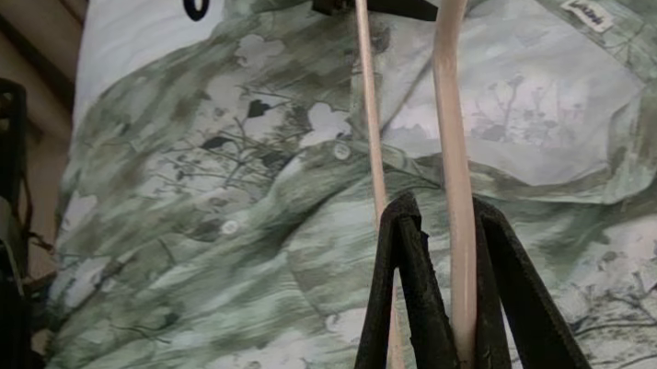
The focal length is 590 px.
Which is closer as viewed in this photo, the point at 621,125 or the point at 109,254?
the point at 621,125

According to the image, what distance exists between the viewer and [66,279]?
47.8 centimetres

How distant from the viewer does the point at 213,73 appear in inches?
21.40

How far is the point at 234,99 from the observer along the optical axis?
520mm

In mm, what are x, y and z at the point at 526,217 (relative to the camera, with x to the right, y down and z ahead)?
(113, 19, 328)

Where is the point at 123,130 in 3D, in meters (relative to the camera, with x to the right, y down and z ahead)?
(-0.184, -0.048, 0.566)

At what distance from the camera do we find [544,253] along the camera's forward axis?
12.17 inches

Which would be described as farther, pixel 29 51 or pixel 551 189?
pixel 29 51

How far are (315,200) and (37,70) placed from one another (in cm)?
131.0

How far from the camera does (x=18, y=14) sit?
142.7 cm

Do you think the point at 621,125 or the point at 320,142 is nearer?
the point at 621,125

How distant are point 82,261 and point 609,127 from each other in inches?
15.24

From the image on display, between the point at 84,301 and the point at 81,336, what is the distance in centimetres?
3.9

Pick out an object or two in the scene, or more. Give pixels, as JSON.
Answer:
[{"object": "wire", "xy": [452, 132]}]

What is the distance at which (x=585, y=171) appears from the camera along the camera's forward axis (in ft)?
1.048

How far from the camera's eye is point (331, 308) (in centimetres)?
34.7

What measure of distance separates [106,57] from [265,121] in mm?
278

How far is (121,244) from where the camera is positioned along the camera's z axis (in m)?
0.454
